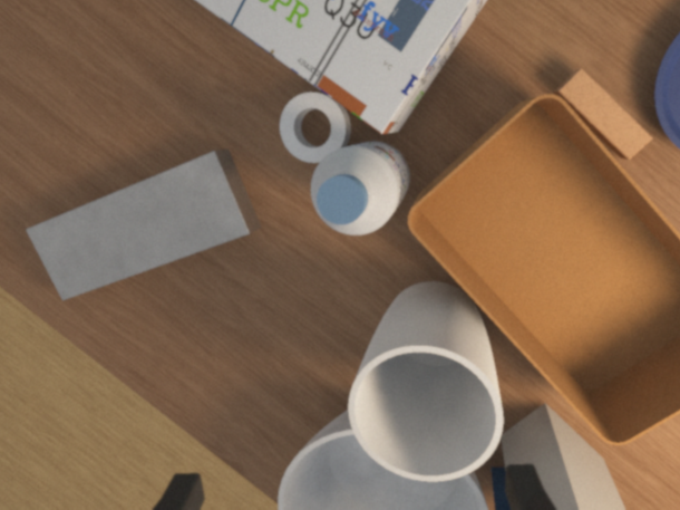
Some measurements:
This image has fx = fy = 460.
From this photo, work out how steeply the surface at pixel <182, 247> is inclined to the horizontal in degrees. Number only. 0
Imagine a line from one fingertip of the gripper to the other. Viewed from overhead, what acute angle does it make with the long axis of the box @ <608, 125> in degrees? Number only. 45
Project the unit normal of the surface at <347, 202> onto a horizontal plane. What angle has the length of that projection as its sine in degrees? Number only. 0
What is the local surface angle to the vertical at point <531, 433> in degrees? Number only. 0
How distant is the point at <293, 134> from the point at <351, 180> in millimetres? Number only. 130
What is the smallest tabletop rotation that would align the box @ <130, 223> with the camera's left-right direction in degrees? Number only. 22
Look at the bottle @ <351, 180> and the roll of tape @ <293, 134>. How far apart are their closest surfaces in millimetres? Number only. 5
